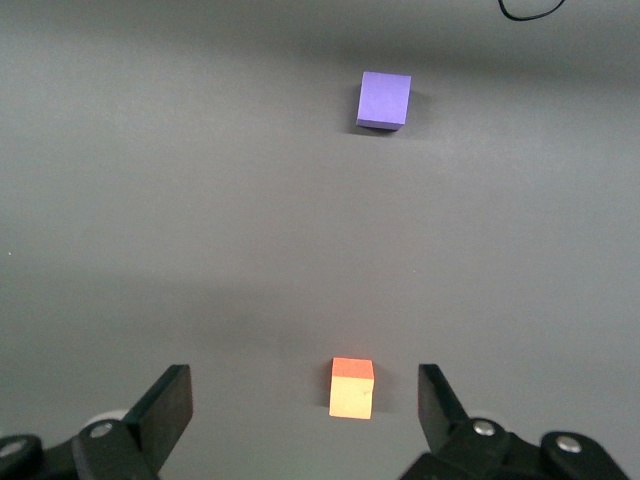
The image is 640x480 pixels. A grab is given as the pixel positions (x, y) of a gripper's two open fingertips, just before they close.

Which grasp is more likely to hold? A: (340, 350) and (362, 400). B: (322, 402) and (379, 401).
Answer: B

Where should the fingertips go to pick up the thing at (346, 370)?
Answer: [[324, 384], [376, 388]]

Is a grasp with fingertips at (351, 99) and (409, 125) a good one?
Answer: Yes

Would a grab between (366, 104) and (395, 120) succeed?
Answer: No

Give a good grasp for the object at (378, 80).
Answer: [[351, 99], [412, 107]]

